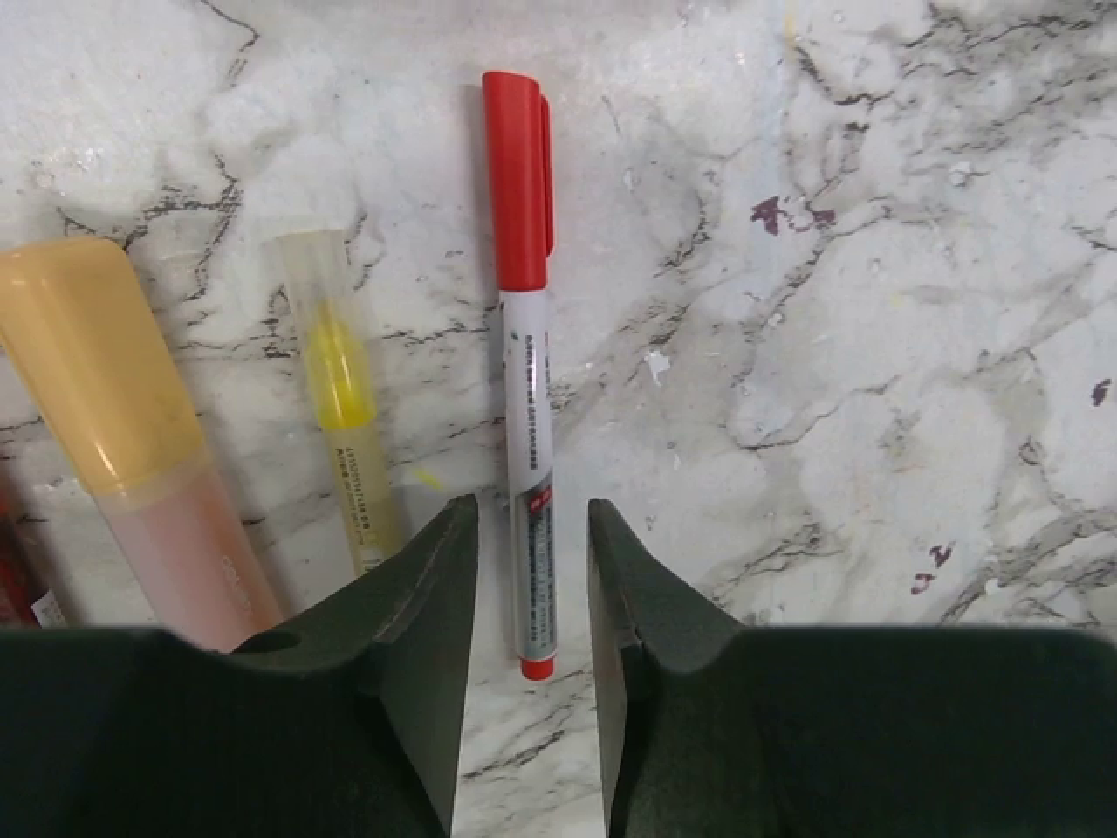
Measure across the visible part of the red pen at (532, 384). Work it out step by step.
True span ≈ 14.1 cm
Edge pixels: (514, 74), (550, 675)
Span in the image = √((550 − 514)² + (675 − 74)²) = 602 px
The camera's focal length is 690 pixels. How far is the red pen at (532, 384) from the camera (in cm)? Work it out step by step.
Depth = focal length × true span / span in the image = 690 × 14.1 / 602 = 16.2 cm
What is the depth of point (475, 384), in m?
0.157
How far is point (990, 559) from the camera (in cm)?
23.9
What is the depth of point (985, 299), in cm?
20.1
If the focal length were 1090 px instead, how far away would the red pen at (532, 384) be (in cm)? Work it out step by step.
Depth = focal length × true span / span in the image = 1090 × 14.1 / 602 = 25.5 cm
